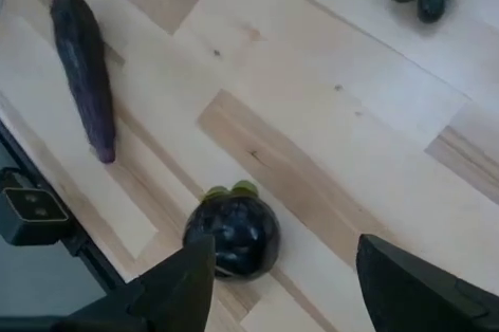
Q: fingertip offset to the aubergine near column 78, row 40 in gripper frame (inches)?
6.7 inches to the left, 2.9 inches up, 9.2 inches forward
